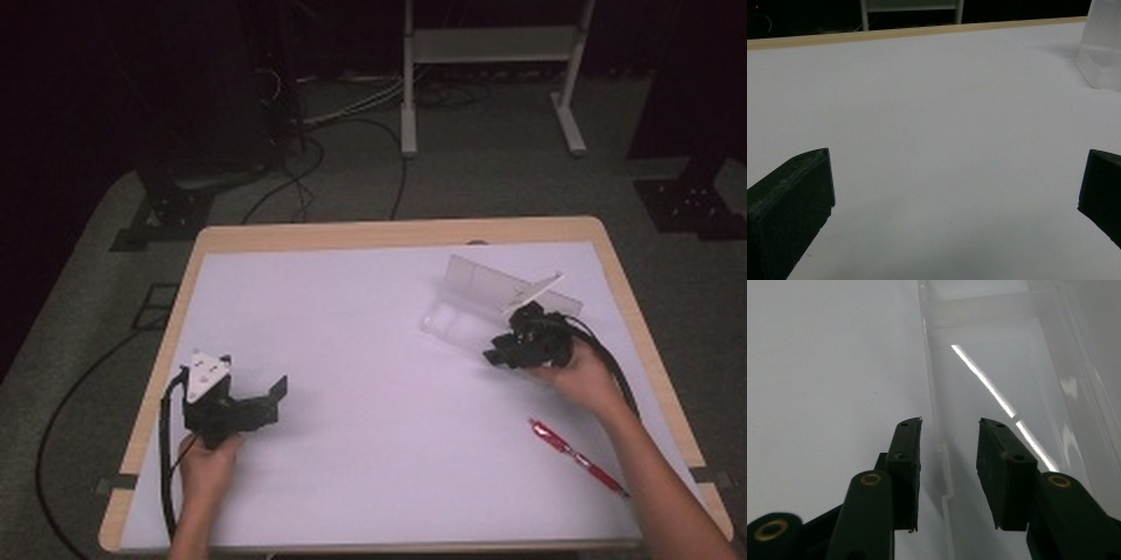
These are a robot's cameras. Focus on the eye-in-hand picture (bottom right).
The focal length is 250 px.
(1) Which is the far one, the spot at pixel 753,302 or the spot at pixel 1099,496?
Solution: The spot at pixel 753,302.
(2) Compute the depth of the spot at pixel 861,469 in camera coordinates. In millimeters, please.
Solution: Approx. 125 millimeters.
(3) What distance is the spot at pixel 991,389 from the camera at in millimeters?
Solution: Approx. 138 millimeters.
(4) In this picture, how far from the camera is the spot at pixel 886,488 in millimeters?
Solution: Approx. 63 millimeters.
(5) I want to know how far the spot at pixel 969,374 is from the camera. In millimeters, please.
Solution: Approx. 141 millimeters.
